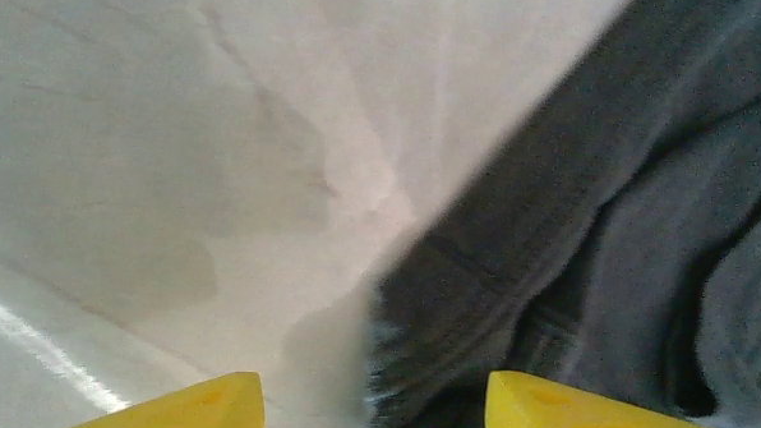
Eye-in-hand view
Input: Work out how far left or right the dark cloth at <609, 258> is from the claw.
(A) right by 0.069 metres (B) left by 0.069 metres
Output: A
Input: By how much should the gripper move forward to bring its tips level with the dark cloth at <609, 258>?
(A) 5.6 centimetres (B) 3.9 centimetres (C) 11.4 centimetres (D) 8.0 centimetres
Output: A
